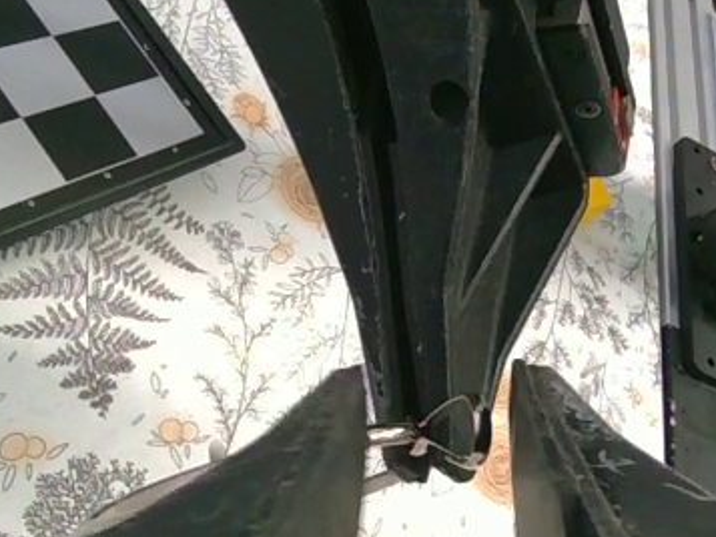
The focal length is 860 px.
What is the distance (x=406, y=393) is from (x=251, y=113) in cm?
32.1

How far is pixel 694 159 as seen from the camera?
2.004 ft

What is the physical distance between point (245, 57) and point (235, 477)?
42.0 centimetres

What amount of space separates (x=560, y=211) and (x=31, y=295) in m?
0.251

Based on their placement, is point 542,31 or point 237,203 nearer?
point 542,31

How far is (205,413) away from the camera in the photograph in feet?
1.249

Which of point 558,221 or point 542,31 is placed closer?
point 542,31

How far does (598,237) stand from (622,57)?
36.6 centimetres

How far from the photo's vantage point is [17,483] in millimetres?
337

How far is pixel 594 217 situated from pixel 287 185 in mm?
211

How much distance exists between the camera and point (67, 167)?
0.385m

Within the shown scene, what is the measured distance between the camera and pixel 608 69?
189 millimetres

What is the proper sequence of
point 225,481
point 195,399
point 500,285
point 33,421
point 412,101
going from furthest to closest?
point 195,399
point 33,421
point 500,285
point 412,101
point 225,481

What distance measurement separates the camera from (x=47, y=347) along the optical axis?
36.6 cm

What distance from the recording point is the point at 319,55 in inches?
6.25

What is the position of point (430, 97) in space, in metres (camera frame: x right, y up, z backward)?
(0.013, 0.031, -0.155)

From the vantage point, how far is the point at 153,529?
7.8cm

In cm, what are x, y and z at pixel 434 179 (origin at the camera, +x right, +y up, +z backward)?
(1.5, 1.7, -16.0)

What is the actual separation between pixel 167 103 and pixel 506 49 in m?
0.284

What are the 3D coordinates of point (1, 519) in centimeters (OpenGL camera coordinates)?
(-12.9, -9.2, -32.9)

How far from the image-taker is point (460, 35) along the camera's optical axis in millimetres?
147

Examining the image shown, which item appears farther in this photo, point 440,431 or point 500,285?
point 500,285

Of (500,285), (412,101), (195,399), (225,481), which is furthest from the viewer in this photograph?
(195,399)
